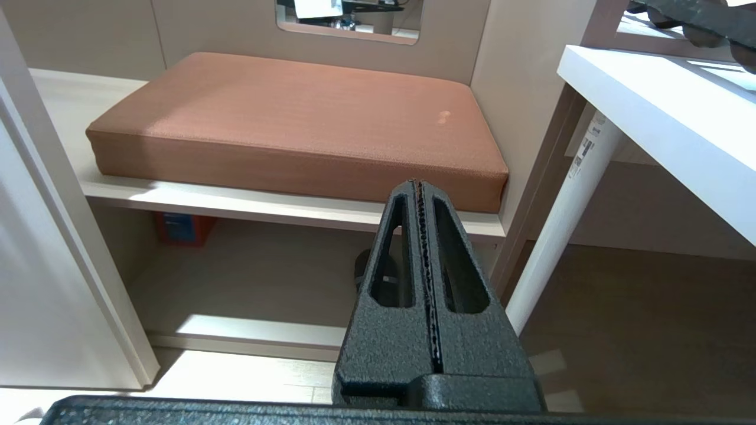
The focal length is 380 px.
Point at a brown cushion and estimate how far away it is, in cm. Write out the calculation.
Location: (243, 121)
Edge pixels: (111, 109), (496, 147)
Size in pixels = sqrt((496 - 111)^2 + (147 - 109)^2) = 387 px
True size: about 64.6 cm
Depth = focal length * true size / size in pixels = 380 * 64.6 / 387 = 63.4 cm
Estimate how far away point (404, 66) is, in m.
0.919
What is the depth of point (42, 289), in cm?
56.2
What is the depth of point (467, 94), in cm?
85.0
